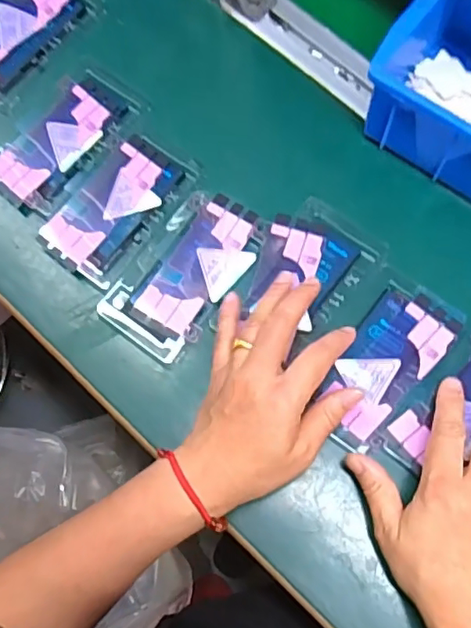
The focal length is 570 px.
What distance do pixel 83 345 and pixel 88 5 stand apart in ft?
0.967

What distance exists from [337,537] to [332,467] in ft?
0.159

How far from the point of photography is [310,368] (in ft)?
1.173

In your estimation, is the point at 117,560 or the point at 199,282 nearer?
the point at 117,560

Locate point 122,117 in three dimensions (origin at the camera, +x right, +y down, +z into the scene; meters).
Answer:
(-0.092, -0.152, 0.495)

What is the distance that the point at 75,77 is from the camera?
1.669 ft

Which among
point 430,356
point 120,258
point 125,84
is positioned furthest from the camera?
point 125,84

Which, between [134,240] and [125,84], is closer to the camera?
[134,240]

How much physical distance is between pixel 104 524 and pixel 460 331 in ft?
0.915

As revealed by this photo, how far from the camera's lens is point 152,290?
44.3cm

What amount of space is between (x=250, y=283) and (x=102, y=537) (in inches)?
8.23

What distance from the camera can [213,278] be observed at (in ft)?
1.449

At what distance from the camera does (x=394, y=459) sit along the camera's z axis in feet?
1.269

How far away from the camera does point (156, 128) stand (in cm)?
49.6

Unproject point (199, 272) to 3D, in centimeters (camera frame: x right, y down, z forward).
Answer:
(-2.8, -2.8, 44.4)

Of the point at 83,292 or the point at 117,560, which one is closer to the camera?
the point at 117,560

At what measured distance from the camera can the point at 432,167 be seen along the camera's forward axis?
0.454m

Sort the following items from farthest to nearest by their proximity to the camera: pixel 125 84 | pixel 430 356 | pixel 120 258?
pixel 125 84 → pixel 120 258 → pixel 430 356

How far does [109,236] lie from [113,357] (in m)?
0.097

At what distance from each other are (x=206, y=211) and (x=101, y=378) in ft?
0.492

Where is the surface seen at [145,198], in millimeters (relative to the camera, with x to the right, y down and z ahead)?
(-70, -85, 468)

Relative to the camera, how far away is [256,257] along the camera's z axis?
444mm

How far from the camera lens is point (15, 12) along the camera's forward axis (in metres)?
0.525
